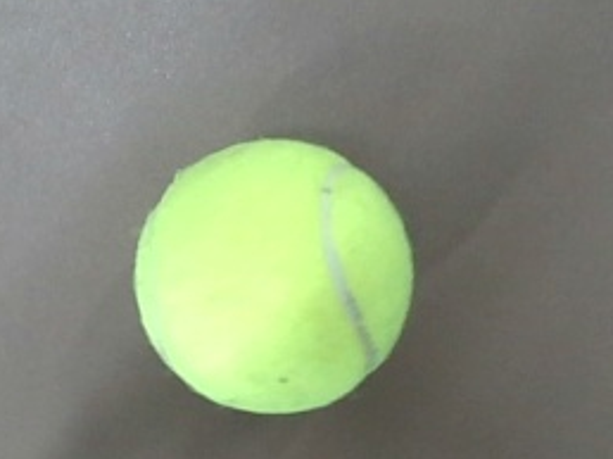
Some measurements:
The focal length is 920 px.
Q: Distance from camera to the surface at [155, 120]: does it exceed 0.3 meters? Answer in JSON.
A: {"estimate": false}
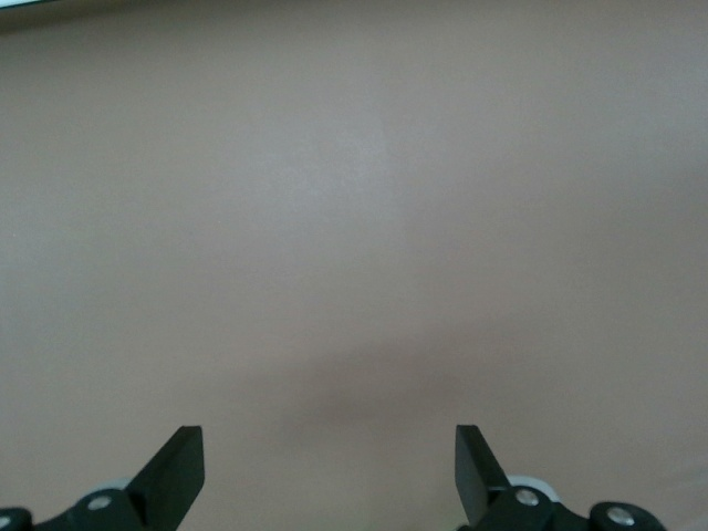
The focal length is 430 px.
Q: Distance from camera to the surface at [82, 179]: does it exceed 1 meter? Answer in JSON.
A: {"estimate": false}
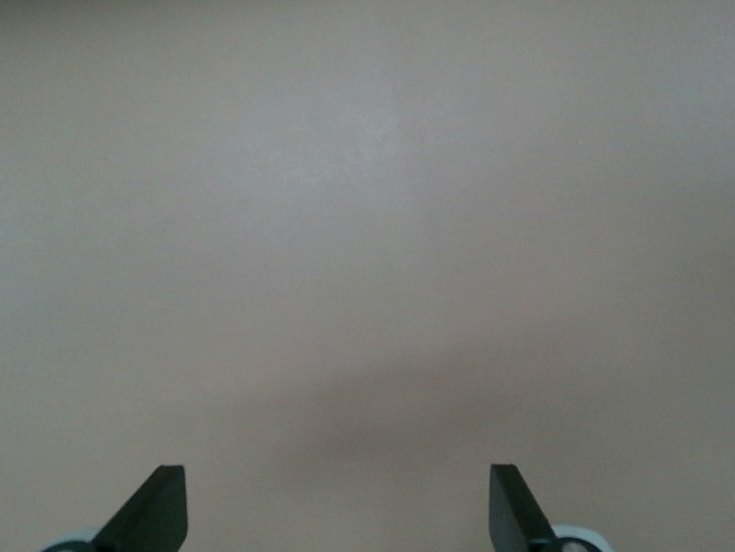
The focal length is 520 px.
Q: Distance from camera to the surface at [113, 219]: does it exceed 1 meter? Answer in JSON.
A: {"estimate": false}
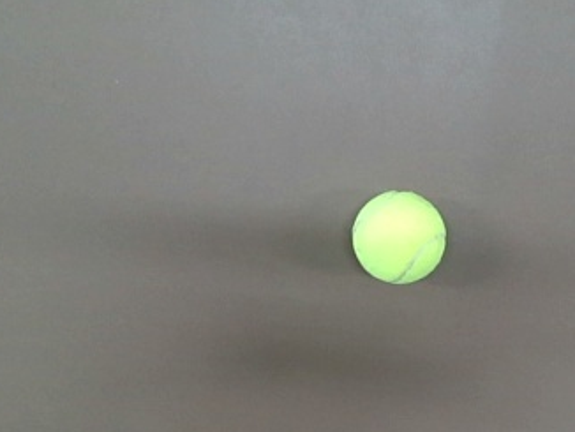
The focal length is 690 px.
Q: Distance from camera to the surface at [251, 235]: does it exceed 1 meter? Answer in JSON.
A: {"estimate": false}
